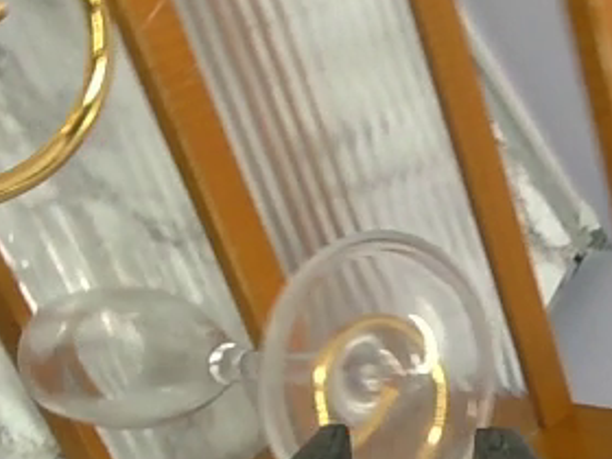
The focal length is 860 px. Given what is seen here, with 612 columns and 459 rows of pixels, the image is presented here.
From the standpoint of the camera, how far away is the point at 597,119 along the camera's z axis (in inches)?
8.36

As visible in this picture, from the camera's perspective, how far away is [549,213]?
653 millimetres

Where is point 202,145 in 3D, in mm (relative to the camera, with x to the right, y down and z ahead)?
(-33, -27, 295)

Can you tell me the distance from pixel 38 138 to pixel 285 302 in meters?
0.266

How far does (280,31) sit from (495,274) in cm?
19.5

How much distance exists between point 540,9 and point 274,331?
44.4 centimetres

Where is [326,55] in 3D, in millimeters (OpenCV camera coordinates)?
(14, -98, 513)

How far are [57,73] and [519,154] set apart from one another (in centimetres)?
33.7

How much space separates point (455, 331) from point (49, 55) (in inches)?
11.19

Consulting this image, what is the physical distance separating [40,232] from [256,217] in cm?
15.7

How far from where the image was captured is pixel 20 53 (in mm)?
423

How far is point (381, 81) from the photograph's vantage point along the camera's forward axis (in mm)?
531

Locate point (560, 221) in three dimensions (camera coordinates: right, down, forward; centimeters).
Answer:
(20.0, -0.7, 66.2)

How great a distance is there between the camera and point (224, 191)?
0.300m

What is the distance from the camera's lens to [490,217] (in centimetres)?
37.8

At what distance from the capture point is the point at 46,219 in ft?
1.399

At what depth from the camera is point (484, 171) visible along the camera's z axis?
0.374 m

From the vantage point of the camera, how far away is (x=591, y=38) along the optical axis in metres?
0.205
